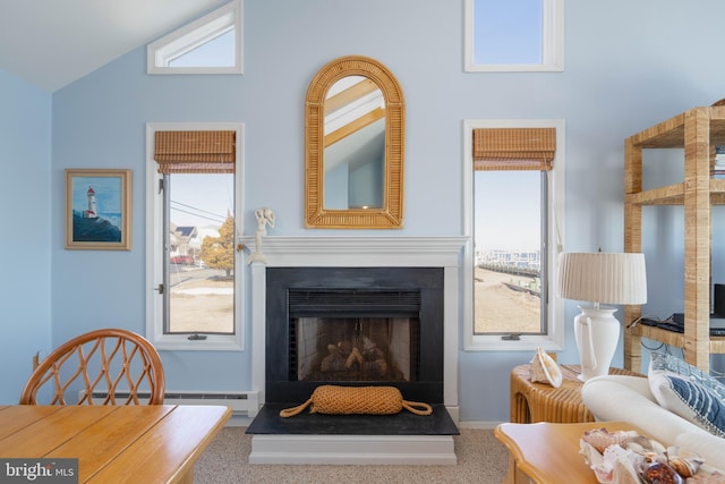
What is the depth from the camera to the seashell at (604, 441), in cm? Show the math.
Opposite edges: (581, 438), (628, 436)
Physical size across the line of sight ≈ 12.5 cm
Apparent size = √((628 − 581)² + (438 − 436)²) = 47 px
Focal length ≈ 380 px
Depth = focal length × physical size / apparent size = 380 × 12.5 / 47 = 101.1 cm
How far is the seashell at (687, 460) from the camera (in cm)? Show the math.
Opposite edges: (666, 452), (701, 468)
Physical size across the line of sight ≈ 8.7 cm
Apparent size = √((701 − 666)² + (468 − 452)²) = 38 px
Depth = focal length × physical size / apparent size = 380 × 8.7 / 38 = 87.0 cm
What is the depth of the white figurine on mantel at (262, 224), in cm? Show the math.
Opposite edges: (266, 207), (257, 263)
Physical size across the line of sight ≈ 38.0 cm
Apparent size = √((266 − 257)² + (263 − 207)²) = 57 px
Depth = focal length × physical size / apparent size = 380 × 38.0 / 57 = 253.3 cm
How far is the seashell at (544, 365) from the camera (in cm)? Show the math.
Opposite edges: (541, 348), (541, 383)
Physical size across the line of sight ≈ 18.8 cm
Apparent size = 383 − 348 = 35 px
Depth = focal length × physical size / apparent size = 380 × 18.8 / 35 = 204.1 cm
